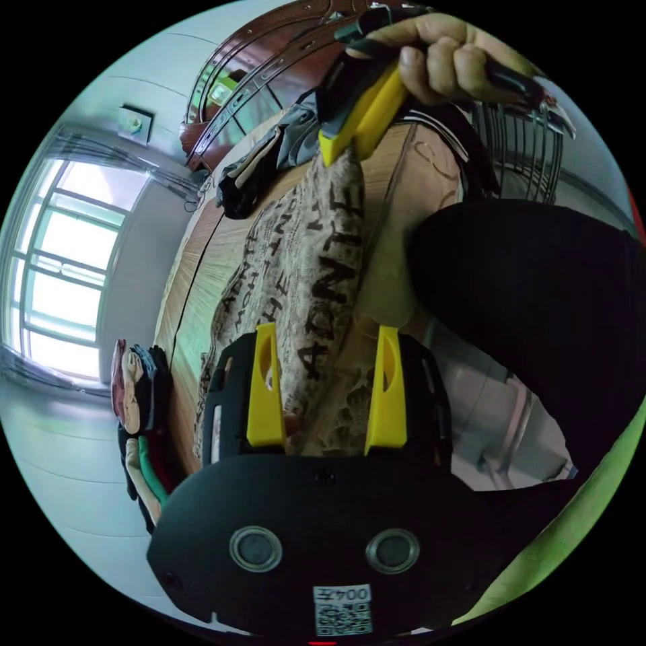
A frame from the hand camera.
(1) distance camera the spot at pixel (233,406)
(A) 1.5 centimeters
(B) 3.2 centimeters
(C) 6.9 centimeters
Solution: C
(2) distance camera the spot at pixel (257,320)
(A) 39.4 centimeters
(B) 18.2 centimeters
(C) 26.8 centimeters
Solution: C
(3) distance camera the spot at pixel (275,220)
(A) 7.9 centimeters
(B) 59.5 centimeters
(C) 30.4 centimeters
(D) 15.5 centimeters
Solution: C
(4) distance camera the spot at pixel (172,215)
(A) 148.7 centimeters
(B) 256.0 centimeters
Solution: A
